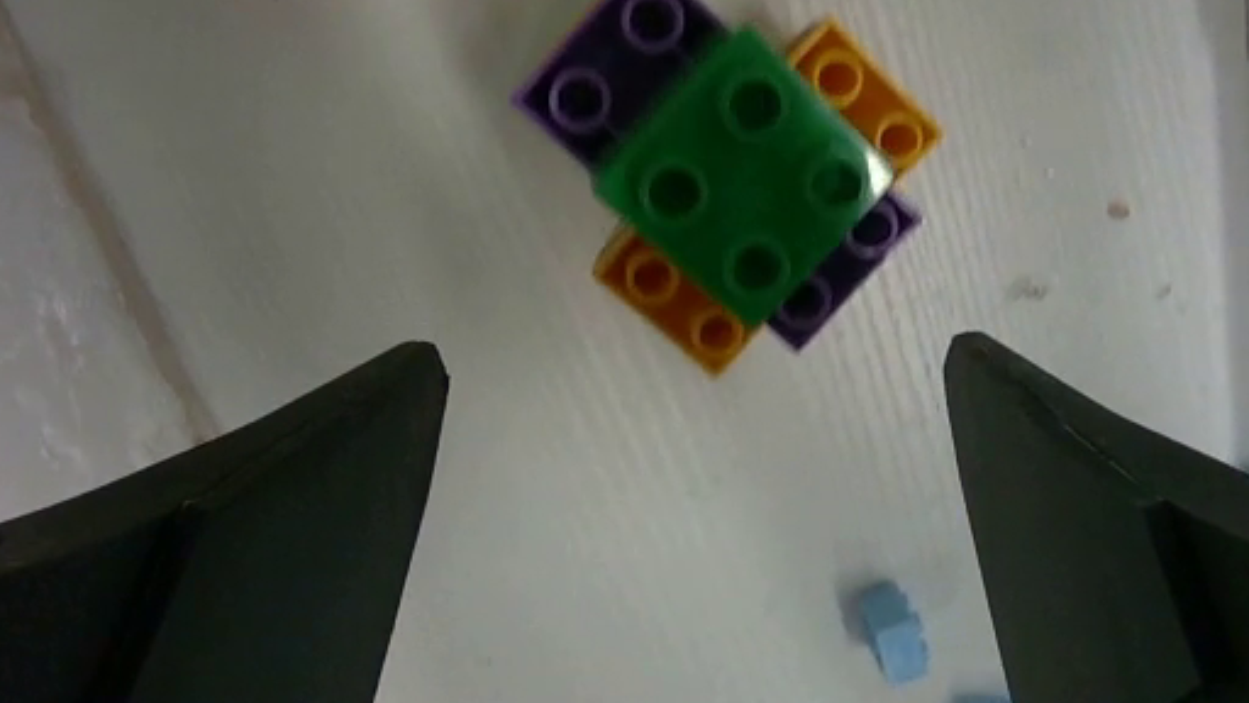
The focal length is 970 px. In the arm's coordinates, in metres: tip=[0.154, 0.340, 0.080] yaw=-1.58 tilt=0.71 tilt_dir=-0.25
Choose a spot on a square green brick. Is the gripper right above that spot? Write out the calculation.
Square green brick: at (740, 176)
Where the gripper would land: (670, 314)
Offset right in the picture ≈ 0.006 m
Offset up in the picture ≈ 0.030 m
Picture right, in the arm's axes = (cos(yaw), sin(yaw)) = (cos(-1.58), sin(-1.58)) = (-0.009, -1.000)
Picture up, in the arm's axes = (-sin(yaw), cos(yaw)) = (1.000, -0.009)
Move = offset right × picture right + offset up × picture up = 0.006 × (-0.009, -1.000) + 0.030 × (1.000, -0.009) = (0.030, -0.006) m
Target = tip + move = (0.154, 0.340) + (0.030, -0.006) = (0.184, 0.334) m
Length of the move = √(0.030² + (-0.006)²) = 0.031 m
Lined up (within 0.02 m)? 0.031 ≥ 0.02, so no
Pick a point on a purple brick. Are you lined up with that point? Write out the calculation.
Purple brick: at (650, 30)
Where the gripper would land: (670, 314)
Offset right in the picture ≈ -0.004 m
Offset up in the picture ≈ 0.050 m
Picture right, in the arm's axes = (cos(yaw), sin(yaw)) = (cos(-1.58), sin(-1.58)) = (-0.009, -1.000)
Picture up, in the arm's axes = (-sin(yaw), cos(yaw)) = (1.000, -0.009)
Move = offset right × picture right + offset up × picture up = -0.004 × (-0.009, -1.000) + 0.050 × (1.000, -0.009) = (0.050, 0.004) m
Target = tip + move = (0.154, 0.340) + (0.050, 0.004) = (0.204, 0.344) m
Length of the move = √(0.050² + 0.004²) = 0.050 m
Lined up (within 0.02 m)? 0.050 ≥ 0.02, so no
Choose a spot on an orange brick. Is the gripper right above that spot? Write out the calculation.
Orange brick: at (828, 57)
Where the gripper would land: (670, 314)
Offset right in the picture ≈ 0.029 m
Offset up in the picture ≈ 0.045 m
Picture right, in the arm's axes = (cos(yaw), sin(yaw)) = (cos(-1.58), sin(-1.58)) = (-0.009, -1.000)
Picture up, in the arm's axes = (-sin(yaw), cos(yaw)) = (1.000, -0.009)
Move = offset right × picture right + offset up × picture up = 0.029 × (-0.009, -1.000) + 0.045 × (1.000, -0.009) = (0.045, -0.029) m
Target = tip + move = (0.154, 0.340) + (0.045, -0.029) = (0.199, 0.311) m
Length of the move = √(0.045² + (-0.029)²) = 0.054 m
Lined up (within 0.02 m)? 0.054 ≥ 0.02, so no
